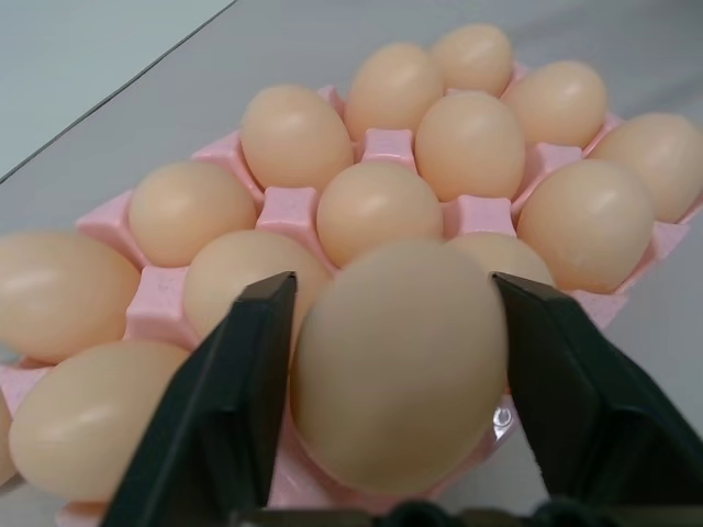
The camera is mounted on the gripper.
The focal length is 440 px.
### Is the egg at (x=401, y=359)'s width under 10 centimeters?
Yes.

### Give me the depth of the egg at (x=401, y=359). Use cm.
7.8

